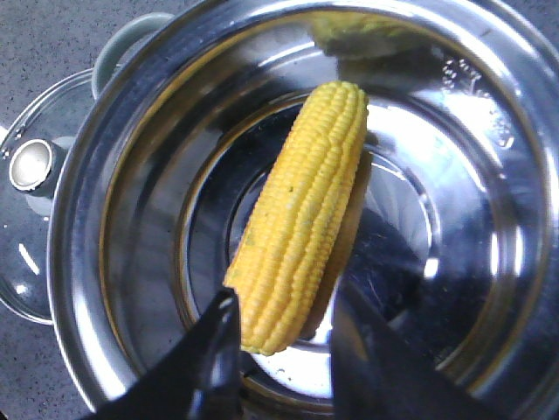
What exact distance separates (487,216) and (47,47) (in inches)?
17.33

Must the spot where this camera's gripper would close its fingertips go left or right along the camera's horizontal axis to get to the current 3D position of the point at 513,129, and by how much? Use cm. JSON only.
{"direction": "right", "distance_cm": 9.1}

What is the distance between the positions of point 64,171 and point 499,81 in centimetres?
19.7

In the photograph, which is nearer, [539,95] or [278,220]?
[539,95]

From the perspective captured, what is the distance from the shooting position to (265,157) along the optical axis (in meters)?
0.270

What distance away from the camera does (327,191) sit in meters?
0.210

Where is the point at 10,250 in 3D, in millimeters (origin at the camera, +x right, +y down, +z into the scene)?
(-237, 43, 375)

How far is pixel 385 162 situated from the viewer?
10.16 inches

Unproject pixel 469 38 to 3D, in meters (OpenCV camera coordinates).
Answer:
(0.073, -0.063, 0.170)

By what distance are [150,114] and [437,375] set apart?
0.617ft

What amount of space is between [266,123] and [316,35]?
0.217 feet

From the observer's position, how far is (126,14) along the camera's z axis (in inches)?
16.54

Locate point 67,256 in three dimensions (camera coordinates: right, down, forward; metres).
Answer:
(-0.101, 0.026, 0.203)

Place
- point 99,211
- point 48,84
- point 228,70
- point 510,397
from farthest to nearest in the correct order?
1. point 48,84
2. point 228,70
3. point 99,211
4. point 510,397

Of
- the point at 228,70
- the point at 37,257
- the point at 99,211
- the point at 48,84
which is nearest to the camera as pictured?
the point at 99,211

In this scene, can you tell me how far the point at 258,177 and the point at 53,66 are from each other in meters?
0.289

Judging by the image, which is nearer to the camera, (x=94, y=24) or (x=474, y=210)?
(x=474, y=210)

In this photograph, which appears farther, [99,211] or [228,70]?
[228,70]

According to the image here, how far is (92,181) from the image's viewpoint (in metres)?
0.210

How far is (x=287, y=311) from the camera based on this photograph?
19.6cm

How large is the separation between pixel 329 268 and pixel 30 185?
23.4 centimetres

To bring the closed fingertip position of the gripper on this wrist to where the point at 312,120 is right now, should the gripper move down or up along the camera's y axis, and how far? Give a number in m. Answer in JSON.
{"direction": "up", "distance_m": 0.074}

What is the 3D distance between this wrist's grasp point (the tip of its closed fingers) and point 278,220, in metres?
0.091

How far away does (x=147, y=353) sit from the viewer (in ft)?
0.674

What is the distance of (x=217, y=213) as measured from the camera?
0.879 feet

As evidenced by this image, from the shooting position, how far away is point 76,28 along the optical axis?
1.426ft

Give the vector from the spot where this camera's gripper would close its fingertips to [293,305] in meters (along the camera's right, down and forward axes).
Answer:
(0.004, 0.017, 0.080)
